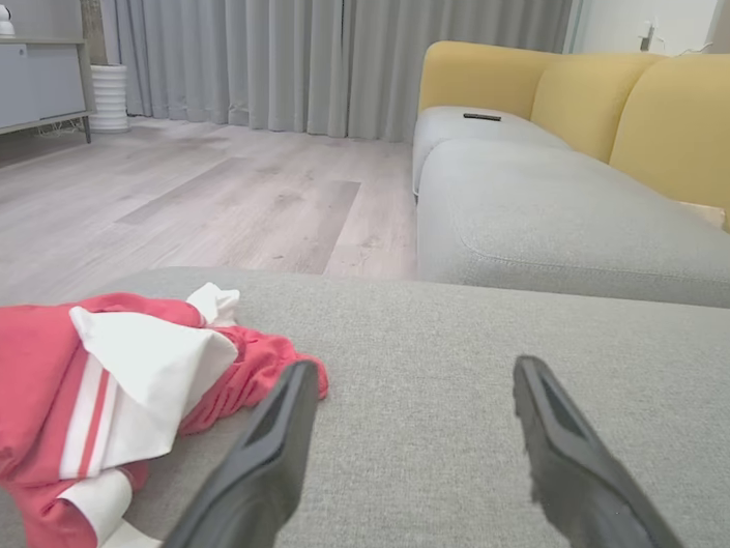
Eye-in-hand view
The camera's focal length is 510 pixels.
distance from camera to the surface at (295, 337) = 0.39 meters
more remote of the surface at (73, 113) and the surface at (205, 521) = the surface at (73, 113)
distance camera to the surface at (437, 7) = 3.61 meters
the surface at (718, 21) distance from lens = 1.67 meters
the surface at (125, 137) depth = 3.22 meters
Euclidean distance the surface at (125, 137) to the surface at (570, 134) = 2.54 meters
